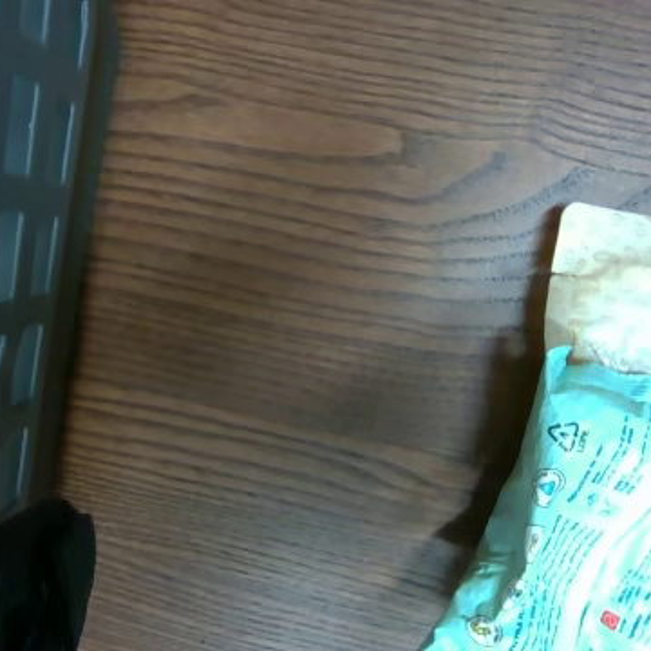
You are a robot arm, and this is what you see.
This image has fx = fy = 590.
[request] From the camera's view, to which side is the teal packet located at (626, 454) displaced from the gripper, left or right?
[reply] Right
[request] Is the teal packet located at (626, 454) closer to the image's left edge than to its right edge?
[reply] No
